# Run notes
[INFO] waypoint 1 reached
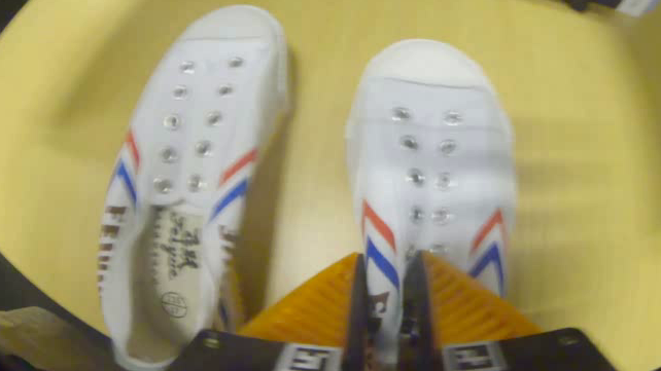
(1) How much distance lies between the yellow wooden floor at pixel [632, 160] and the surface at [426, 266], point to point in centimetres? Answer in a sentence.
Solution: Measured point to point, the yellow wooden floor at pixel [632, 160] and the surface at [426, 266] are 17.9 centimeters apart.
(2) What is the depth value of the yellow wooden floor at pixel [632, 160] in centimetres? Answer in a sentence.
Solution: From the look of it, the yellow wooden floor at pixel [632, 160] is 15.6 centimeters from the camera.
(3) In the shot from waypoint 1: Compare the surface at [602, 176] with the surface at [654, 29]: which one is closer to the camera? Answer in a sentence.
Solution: Weighing the surface at [602, 176] against the surface at [654, 29] for camera distance, the nearer is the surface at [602, 176].
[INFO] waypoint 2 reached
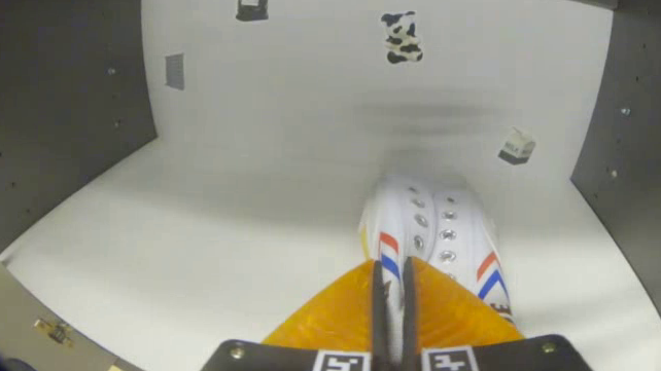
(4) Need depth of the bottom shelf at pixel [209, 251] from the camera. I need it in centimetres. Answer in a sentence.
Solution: The distance between the lens and the bottom shelf at pixel [209, 251] is 22.8 centimeters.
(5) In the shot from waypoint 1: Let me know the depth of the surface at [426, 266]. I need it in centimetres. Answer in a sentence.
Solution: The estimated depth of the surface at [426, 266] from the camera is 12.3 centimeters.
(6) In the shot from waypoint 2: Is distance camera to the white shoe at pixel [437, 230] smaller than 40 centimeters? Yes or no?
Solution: Yes.
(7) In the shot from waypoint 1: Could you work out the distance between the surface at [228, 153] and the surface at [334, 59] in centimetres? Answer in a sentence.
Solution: The surface at [334, 59] lies at a distance from the surface at [228, 153] of about 10.3 centimeters.
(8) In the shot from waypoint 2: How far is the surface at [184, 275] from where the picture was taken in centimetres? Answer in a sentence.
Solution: The range from the camera to the surface at [184, 275] is 20.5 centimeters.
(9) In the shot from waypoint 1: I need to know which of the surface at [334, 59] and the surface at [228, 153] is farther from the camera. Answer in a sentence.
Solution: Comparing how far the surface at [334, 59] and the surface at [228, 153] are from the camera, the farther is the surface at [334, 59].
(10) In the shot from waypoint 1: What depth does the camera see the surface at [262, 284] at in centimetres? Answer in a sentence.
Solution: The surface at [262, 284] appears at a camera distance of 16.0 centimeters.
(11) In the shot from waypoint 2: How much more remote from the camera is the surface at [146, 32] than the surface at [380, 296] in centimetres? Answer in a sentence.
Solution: The offset in depth of the surface at [146, 32] relative to the surface at [380, 296] is 17.6 centimeters.
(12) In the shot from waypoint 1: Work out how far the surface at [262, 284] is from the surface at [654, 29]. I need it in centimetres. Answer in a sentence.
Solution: The straight-line distance between the surface at [262, 284] and the surface at [654, 29] is 44.8 centimeters.
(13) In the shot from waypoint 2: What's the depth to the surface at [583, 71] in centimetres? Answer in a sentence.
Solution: The distance between the lens and the surface at [583, 71] is 21.9 centimeters.
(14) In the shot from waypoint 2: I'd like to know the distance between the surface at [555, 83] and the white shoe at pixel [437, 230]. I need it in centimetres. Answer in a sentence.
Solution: Measured in 3D, the distance from the surface at [555, 83] to the white shoe at pixel [437, 230] is 20.1 centimeters.
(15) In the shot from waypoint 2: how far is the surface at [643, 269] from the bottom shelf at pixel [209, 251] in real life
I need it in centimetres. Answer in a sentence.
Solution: Between the bottom shelf at pixel [209, 251] and the surface at [643, 269], the distance is 32.3 centimeters.
